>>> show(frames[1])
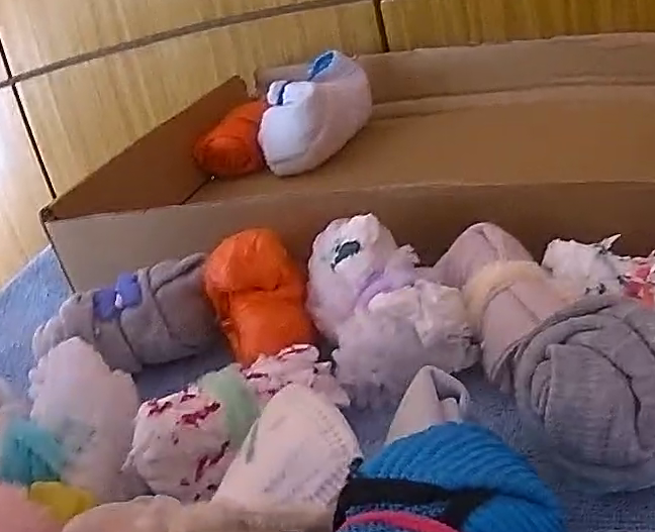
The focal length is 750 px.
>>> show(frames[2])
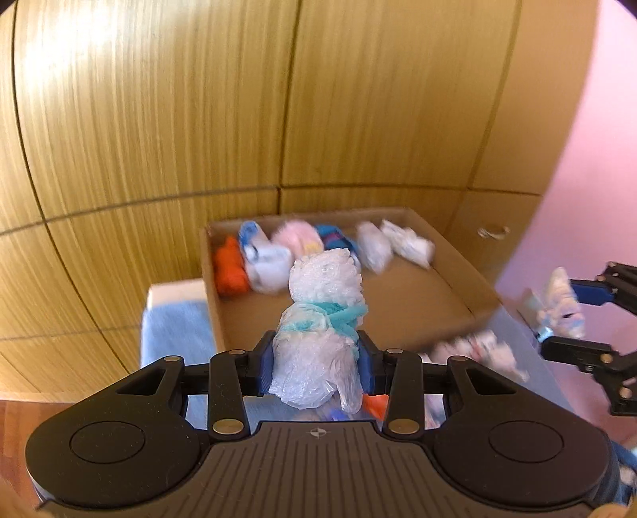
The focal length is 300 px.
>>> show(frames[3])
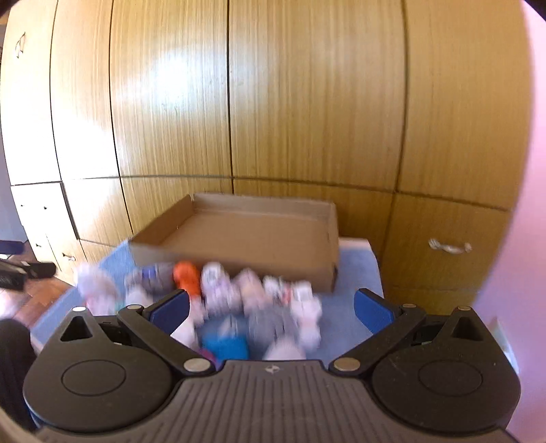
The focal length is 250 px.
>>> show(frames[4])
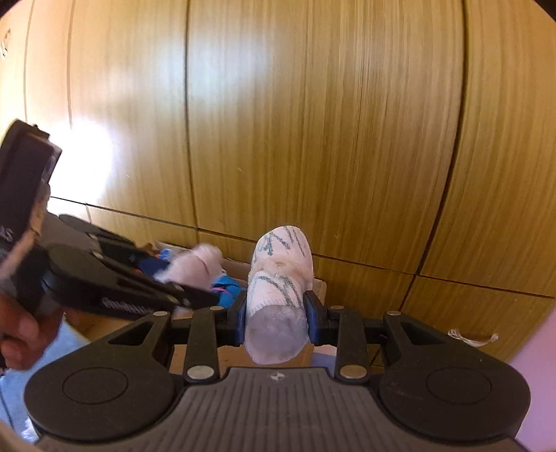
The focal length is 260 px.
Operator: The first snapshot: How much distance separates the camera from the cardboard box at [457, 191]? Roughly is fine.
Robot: 10 inches
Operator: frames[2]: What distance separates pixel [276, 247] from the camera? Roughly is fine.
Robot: 14 inches
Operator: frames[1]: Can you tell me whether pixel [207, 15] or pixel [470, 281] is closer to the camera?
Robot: pixel [470, 281]
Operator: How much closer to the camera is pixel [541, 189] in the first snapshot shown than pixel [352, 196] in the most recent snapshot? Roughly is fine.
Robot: 2 inches
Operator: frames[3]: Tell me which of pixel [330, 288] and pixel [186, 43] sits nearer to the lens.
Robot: pixel [330, 288]
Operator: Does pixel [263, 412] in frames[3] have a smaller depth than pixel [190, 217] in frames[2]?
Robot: yes
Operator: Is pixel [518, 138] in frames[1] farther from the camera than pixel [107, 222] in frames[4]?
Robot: no
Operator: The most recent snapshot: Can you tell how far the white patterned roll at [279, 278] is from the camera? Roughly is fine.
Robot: 5 inches
